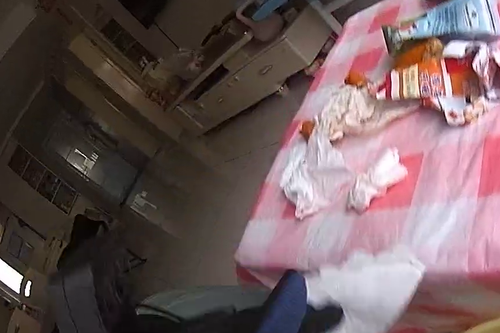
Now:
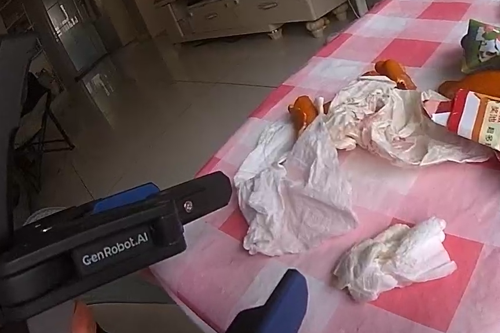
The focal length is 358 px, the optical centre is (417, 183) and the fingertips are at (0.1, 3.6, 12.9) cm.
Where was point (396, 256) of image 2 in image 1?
[371, 176]
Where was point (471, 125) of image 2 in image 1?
[398, 90]
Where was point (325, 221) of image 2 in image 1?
[335, 180]
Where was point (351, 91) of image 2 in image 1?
[330, 104]
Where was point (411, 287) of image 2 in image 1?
[388, 191]
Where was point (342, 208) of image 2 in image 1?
[340, 167]
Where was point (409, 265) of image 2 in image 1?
[378, 178]
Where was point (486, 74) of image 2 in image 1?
[403, 55]
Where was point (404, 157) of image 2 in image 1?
[370, 127]
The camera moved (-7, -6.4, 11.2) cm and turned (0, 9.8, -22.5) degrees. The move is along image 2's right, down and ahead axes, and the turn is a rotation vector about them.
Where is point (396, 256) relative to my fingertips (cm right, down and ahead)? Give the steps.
Match in image 1: (371, 176)
Lens distortion: small
Without the rotation = (371, 176) rotated by (0, -9.8, 22.5) degrees = (315, 146)
Shift in y = 146 - 256 = -110 px
Pixels from centre = 146 - 183 = -37 px
Depth = (focal length × move down - pixels from centre × move ahead) / shift = (358 × (-6.4) - (-37) × 11.2) / (-110) = (-2291.2 - (-414.4)) / (-110) = -1876.8 / (-110) = 17.1 cm
Right of the camera = (x - centre x) × depth / focal length = (396 - 417) × 17.1 / 358 = -1.0 cm
Down from the camera = (y - centre y) × depth / focal length = (256 - 183) × 17.1 / 358 = 3.5 cm
Offset = (right, down, depth) - fingertips = (-1.0, 3.5, 17.1) - (0.1, 3.6, 12.9) = (-1.1, -0.1, 4.2) cm
Between the fingers? no
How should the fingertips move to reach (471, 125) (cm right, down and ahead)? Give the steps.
Match in image 1: (398, 90)
Lens distortion: small
Without the rotation = (398, 90) rotated by (0, -9.8, 22.5) degrees = (375, 76)
Shift in x = 375 - 471 = -96 px
Pixels from centre = 375 - 417 = -42 px
Depth = (focal length × move right - pixels from centre × move ahead) / shift = (358 × (-7) - (-42) × 11.2) / (-96) = (-2506 - (-470.4)) / (-96) = -2035.6 / (-96) = 21.2 cm
Right of the camera = (x - centre x) × depth / focal length = (471 - 417) × 21.2 / 358 = 3.2 cm
Down from the camera = (y - centre y) × depth / focal length = (125 - 183) × 21.2 / 358 = -3.4 cm
Offset = (right, down, depth) - fingertips = (3.2, -3.4, 21.2) - (0.1, 3.6, 12.9) = (3.1, -7.0, 8.3) cm
Between the fingers? no
